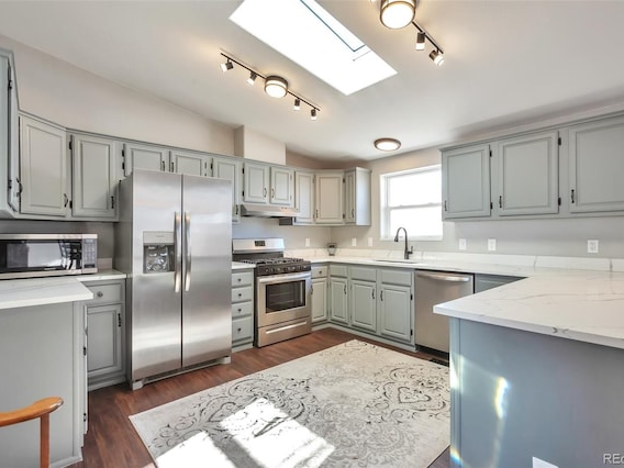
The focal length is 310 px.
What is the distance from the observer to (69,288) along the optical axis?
1.89 meters

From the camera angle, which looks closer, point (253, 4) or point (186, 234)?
point (253, 4)

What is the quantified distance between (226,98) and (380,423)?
132 inches

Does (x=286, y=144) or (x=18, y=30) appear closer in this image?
(x=18, y=30)

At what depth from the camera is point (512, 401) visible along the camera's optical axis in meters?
1.17

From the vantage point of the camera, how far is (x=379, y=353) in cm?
328

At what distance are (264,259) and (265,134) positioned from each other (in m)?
1.66

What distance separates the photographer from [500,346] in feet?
3.97

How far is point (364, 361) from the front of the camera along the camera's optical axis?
3051 mm

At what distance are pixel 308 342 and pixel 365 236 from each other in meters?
1.81

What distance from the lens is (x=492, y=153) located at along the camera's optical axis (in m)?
3.06

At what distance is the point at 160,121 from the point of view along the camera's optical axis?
3612 mm

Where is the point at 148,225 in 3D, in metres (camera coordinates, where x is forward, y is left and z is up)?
(2.72, 1.38, 0.07)

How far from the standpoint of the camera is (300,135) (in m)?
4.15

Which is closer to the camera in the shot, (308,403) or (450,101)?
(308,403)

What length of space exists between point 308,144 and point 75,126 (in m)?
2.58

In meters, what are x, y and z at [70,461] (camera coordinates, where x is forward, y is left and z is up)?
(1.72, 1.28, -1.21)

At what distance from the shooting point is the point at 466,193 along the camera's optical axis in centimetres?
328

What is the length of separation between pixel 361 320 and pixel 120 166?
3.10m

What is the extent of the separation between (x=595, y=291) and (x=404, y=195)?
2834mm

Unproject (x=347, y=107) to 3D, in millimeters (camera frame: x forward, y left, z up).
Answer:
(3297, -383, 1338)

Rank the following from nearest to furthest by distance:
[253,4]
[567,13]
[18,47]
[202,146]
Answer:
[567,13], [253,4], [18,47], [202,146]

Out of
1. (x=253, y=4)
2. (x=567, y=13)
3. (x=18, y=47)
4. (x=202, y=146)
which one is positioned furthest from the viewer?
(x=202, y=146)
